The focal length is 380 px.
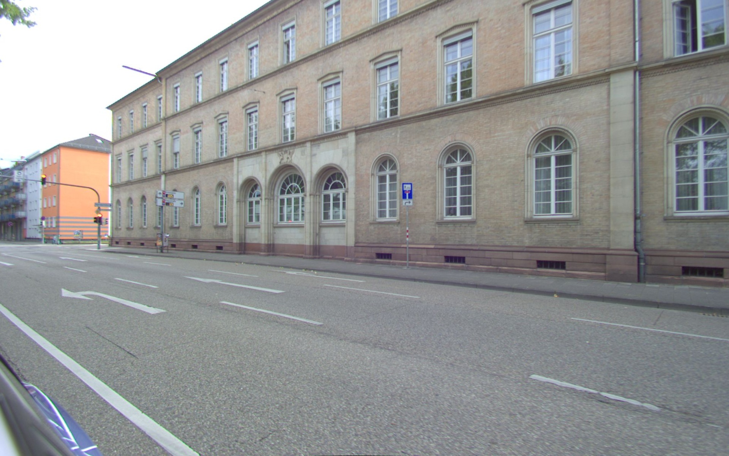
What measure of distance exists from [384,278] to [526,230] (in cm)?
488

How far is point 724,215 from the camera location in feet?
31.4

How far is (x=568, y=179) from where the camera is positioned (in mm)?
12109

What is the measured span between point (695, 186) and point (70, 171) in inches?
2393

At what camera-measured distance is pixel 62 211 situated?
48.4m

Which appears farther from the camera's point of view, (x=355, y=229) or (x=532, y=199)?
(x=355, y=229)

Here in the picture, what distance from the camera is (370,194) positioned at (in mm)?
16522

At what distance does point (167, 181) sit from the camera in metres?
29.3

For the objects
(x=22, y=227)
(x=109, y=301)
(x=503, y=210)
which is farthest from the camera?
(x=22, y=227)

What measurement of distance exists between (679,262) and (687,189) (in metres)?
2.07

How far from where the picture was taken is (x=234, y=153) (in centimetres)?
2349

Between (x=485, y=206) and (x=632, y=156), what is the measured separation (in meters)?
4.35

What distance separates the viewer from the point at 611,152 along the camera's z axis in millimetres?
10890

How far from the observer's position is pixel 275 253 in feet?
69.6

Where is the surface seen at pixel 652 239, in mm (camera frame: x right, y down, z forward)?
(8171, 355, 10523)

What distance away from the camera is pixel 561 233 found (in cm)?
1170

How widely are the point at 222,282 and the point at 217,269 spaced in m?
4.63

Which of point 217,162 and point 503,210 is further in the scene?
point 217,162

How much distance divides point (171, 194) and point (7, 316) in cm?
2113

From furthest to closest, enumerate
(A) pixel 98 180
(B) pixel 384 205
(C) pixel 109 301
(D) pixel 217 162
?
(A) pixel 98 180 → (D) pixel 217 162 → (B) pixel 384 205 → (C) pixel 109 301

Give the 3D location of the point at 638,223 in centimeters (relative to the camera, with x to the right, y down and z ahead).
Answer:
(787, -10, 1068)

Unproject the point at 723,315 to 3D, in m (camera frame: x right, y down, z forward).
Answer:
(6.99, 1.66, 7.27)

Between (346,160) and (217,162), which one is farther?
(217,162)
